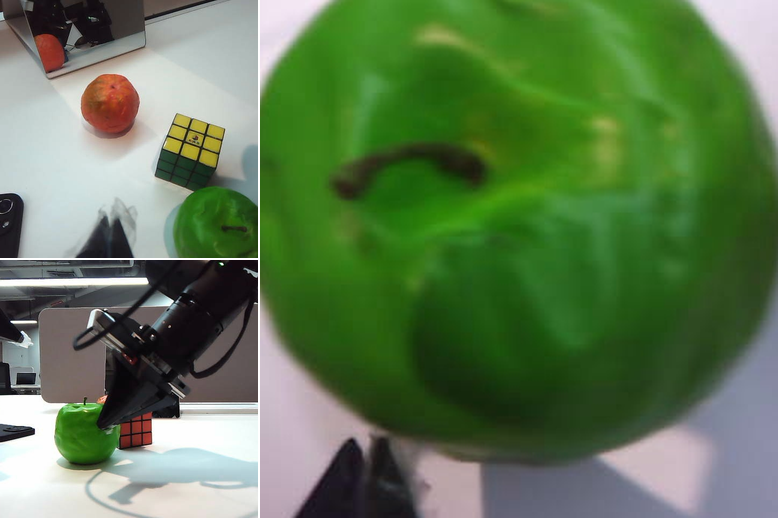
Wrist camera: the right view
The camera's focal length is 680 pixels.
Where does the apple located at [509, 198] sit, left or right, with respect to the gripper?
right
